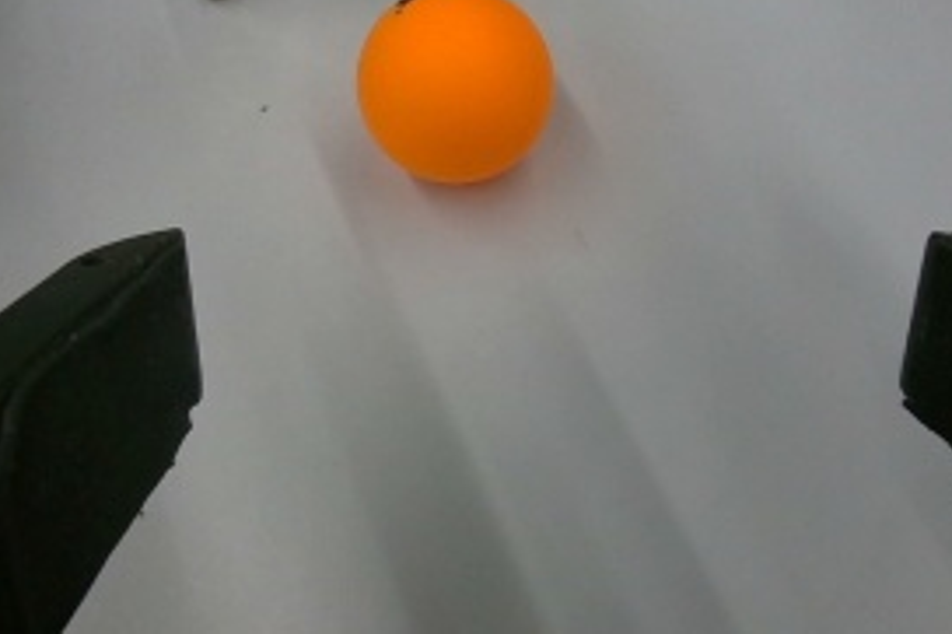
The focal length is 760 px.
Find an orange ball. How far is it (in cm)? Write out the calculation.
Location: (453, 64)
Edge pixels: (358, 84), (551, 84)
Span in pixels = 551 - 358 = 193 px
Actual span ≈ 3.7 cm
Depth = focal length · actual span / span in pixels = 760 · 3.7 / 193 = 14.6 cm
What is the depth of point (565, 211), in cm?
16.6
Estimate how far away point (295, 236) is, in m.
0.163
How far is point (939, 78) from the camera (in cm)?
18.1
